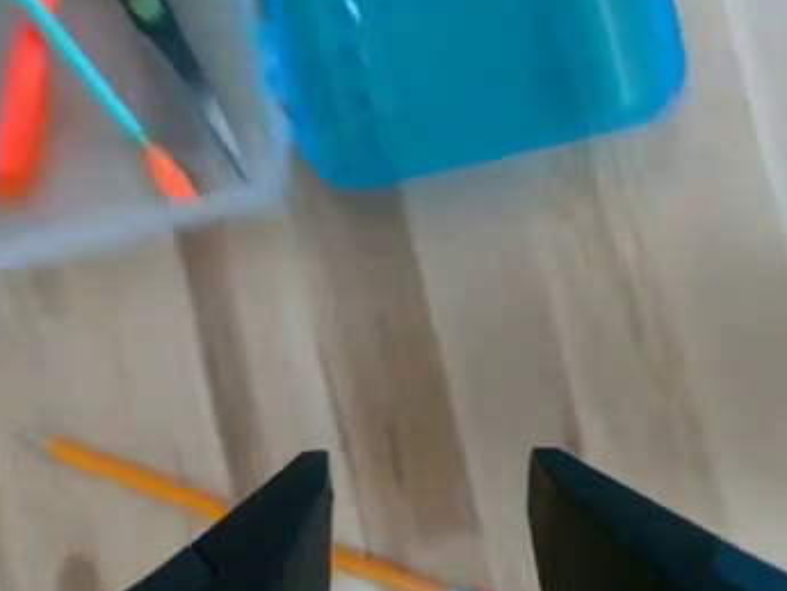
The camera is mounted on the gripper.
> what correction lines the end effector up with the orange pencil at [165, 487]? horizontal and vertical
Left: 0.087 metres, then down: 0.087 metres
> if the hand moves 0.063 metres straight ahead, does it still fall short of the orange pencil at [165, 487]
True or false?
True
